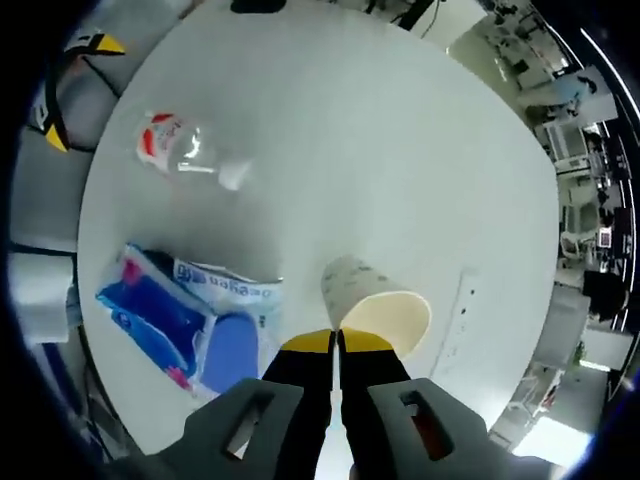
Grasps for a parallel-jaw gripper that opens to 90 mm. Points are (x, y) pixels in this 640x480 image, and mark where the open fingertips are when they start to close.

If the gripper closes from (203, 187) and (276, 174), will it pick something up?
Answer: Yes

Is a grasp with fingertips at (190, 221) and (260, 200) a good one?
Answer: No

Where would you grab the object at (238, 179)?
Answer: [[217, 195], [260, 163]]

